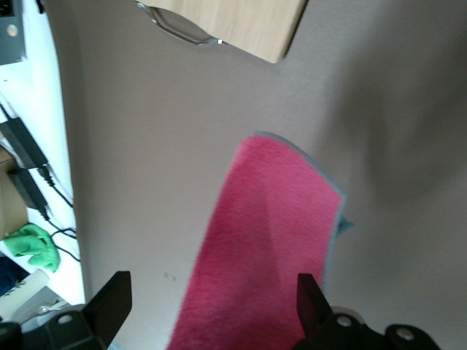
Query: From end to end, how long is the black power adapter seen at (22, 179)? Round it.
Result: ~6in
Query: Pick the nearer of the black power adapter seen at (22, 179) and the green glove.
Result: the black power adapter
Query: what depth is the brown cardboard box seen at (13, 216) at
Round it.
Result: ~31in
